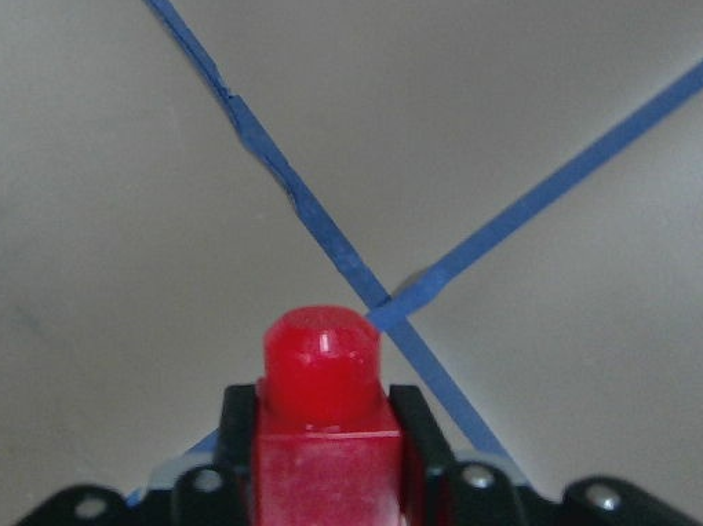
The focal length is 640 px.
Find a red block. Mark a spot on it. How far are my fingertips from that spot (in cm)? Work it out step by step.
Where the fingertips would meet: at (323, 427), depth ≈ 16.0 cm
Red block: at (325, 463), depth ≈ 13.4 cm
Forward = object depth − fingertip depth = 13.4 − 16.0 = -2.6 cm
Right of the fingertips ≈ -0.2 cm
Down from the fingertips ≈ -0.2 cm
Straight-line distance = √(forward² + right² + down²) = √((-2.6)² + (-0.2)² + (-0.2)²) = 2.6 cm
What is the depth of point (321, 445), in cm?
13.4
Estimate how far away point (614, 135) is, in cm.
25.0
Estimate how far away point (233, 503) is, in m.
0.108
